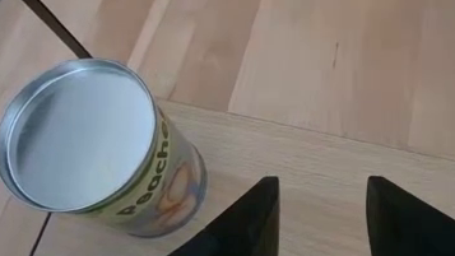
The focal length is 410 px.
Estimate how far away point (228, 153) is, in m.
0.267
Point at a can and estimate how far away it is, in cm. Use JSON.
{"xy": [98, 162], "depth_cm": 17.0}
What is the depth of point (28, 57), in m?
0.353
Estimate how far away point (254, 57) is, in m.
0.344
